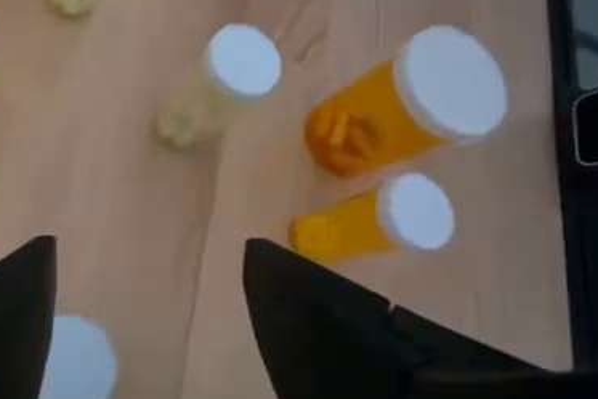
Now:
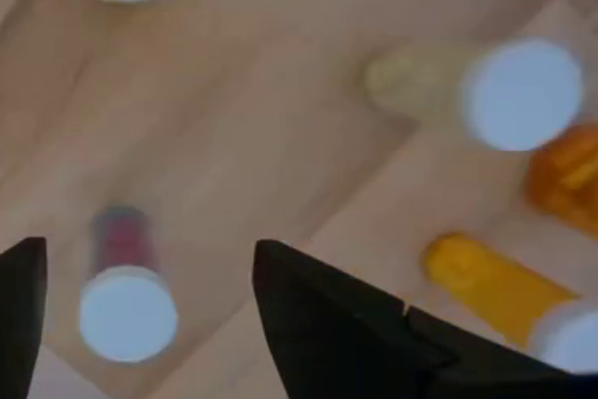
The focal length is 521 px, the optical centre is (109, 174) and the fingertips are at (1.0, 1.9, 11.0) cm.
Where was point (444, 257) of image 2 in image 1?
[301, 232]
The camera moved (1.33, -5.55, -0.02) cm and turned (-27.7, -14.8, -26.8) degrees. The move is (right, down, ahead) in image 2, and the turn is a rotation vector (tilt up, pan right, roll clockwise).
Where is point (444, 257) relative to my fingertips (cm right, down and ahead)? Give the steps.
Match in image 1: (301, 232)
Lens distortion: small
With the camera's turn undone = (301, 232) rotated by (27.7, 14.8, 26.8) degrees = (484, 103)
Disparity in y = 103 - 257 = -154 px
Pixels from centre = 103 - 174 = -71 px
Depth = (focal length * move down - pixels from centre * move ahead) / disparity = (521 * (-5.55) - (-71) * (-0.02)) / (-154) = (-2891.55 - 1.42) / (-154) = -2892.97 / (-154) = 18.8 cm
Right of the camera = (x - centre x) * depth / focal length = (444 - 109) * 18.8 / 521 = 12.1 cm
Down from the camera = (y - centre y) * depth / focal length = (257 - 174) * 18.8 / 521 = 3.0 cm
From the fingertips = (right, down, depth) - fingertips = (12.1, 3.0, 18.8) - (1.0, 1.9, 11.0) = (11.1, 1.1, 7.8) cm
Between the fingers? no
